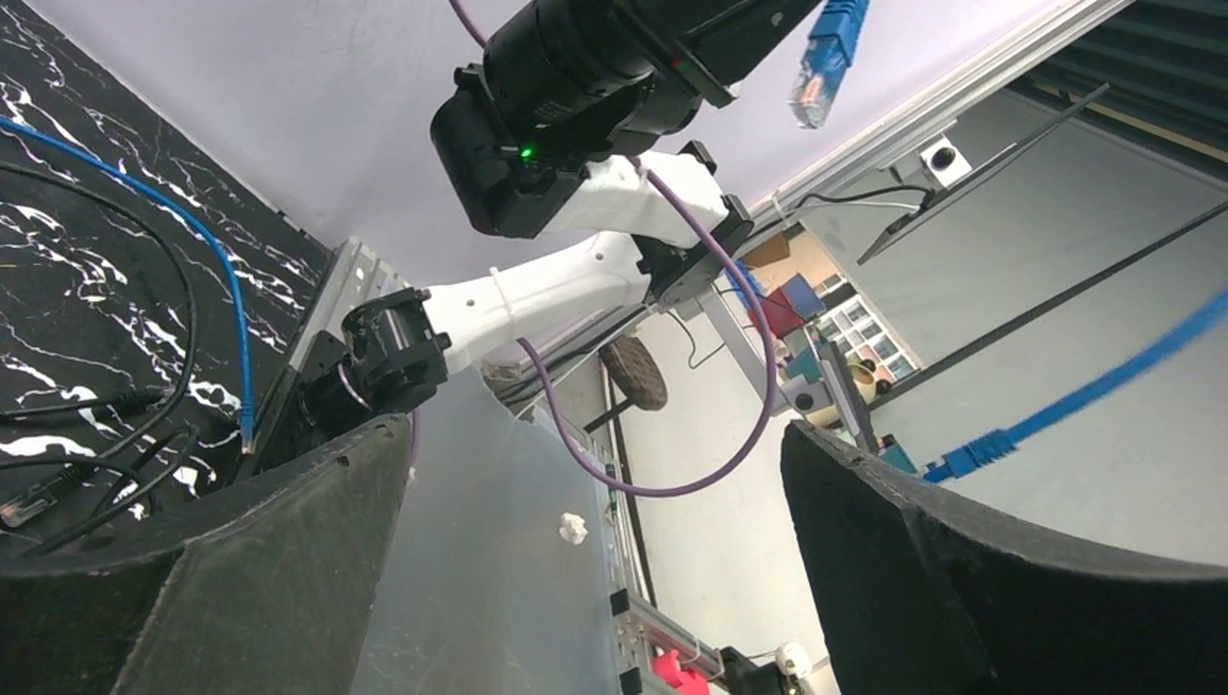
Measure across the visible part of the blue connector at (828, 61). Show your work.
Actual size: about 1.3 cm
Edge pixels: (804, 54), (849, 67)
Apparent size = sqrt((849 - 804)^2 + (67 - 54)^2) = 47 px
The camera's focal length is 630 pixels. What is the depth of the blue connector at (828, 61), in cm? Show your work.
Depth = focal length * actual size / apparent size = 630 * 1.3 / 47 = 17.4 cm
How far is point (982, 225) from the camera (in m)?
3.267
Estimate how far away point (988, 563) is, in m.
0.070
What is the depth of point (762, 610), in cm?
242.2
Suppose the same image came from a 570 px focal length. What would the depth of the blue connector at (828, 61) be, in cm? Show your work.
Depth = focal length * actual size / apparent size = 570 * 1.3 / 47 = 15.8 cm
